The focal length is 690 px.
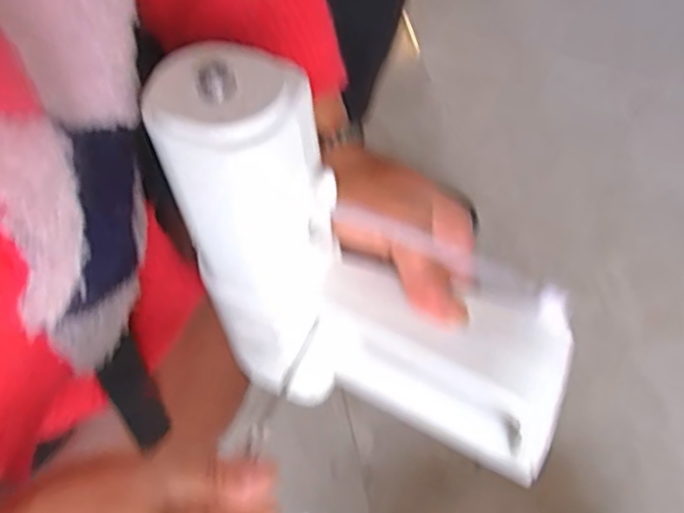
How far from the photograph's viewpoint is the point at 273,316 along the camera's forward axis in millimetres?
335

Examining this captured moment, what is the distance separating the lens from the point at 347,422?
729mm

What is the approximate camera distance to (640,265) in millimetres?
788

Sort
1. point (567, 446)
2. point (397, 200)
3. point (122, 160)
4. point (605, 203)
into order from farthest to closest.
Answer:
point (605, 203)
point (567, 446)
point (397, 200)
point (122, 160)

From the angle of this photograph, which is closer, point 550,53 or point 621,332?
point 621,332

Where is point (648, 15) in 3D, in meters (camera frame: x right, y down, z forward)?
(0.379, -0.299, 0.885)

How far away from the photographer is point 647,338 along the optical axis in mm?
767

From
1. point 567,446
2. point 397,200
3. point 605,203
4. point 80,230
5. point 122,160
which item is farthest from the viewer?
point 605,203

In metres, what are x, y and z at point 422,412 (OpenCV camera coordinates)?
(0.043, 0.085, 0.377)

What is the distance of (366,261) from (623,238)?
0.55 m

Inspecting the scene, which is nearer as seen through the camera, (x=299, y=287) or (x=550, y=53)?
(x=299, y=287)

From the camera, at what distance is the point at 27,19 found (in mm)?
237

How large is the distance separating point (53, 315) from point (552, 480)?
1.918 feet

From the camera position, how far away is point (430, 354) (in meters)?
0.32

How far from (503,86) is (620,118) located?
0.473 feet

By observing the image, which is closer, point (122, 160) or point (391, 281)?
point (122, 160)

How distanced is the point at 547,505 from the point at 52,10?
642mm

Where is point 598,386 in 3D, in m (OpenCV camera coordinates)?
(0.271, 0.138, 0.751)

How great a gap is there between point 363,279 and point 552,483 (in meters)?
0.46

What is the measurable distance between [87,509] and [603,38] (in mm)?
837

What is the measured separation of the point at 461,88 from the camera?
2.925 feet

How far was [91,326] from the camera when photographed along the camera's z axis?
31.4 cm

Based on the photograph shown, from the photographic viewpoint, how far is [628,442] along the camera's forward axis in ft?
2.40
